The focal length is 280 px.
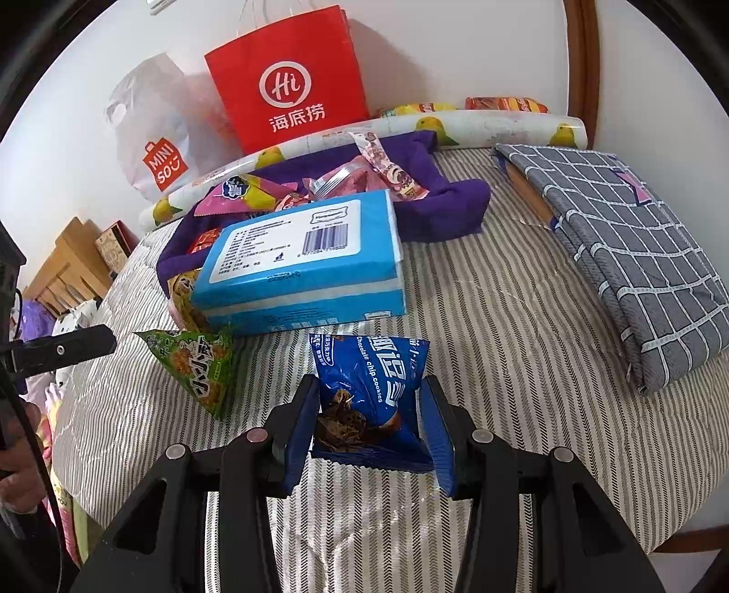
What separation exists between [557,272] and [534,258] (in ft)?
0.08

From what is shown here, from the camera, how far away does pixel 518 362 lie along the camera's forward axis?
0.16 metres

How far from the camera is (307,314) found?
19.7 cm

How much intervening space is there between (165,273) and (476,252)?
32.7 cm

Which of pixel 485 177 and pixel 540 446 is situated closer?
pixel 540 446

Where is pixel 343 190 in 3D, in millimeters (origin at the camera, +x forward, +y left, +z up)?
(255, 26, 116)

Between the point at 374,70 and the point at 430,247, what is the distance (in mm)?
422

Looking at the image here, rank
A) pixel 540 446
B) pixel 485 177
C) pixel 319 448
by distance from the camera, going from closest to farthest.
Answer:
pixel 319 448 → pixel 540 446 → pixel 485 177

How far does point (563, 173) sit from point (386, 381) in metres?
0.32

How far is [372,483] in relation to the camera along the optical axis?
0.14 metres

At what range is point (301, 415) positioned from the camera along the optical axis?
8.9 centimetres

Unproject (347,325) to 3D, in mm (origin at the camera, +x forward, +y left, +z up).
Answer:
(205, 17, -11)

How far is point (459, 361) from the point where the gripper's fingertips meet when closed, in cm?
6.9

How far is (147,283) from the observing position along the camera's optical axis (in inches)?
12.73

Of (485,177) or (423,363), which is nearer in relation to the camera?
(423,363)

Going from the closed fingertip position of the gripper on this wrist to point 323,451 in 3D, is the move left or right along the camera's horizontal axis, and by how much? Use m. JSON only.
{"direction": "left", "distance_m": 0.020}

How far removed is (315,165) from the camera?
1.220 ft

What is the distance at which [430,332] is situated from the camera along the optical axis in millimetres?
190

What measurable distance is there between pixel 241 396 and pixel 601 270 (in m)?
0.29

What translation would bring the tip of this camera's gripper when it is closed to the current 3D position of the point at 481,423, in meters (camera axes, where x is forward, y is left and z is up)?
(0.016, -0.063, -0.029)

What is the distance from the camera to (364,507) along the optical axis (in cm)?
12.8

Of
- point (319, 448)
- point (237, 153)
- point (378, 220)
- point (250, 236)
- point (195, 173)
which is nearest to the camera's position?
point (319, 448)

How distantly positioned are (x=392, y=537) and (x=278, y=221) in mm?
229

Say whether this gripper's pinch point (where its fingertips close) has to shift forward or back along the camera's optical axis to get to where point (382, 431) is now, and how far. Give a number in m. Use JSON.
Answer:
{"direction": "back", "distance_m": 0.025}

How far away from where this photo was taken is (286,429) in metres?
0.08

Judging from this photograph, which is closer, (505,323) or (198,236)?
(505,323)

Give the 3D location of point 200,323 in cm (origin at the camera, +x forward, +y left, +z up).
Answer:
(19.5, 13.6, -1.0)
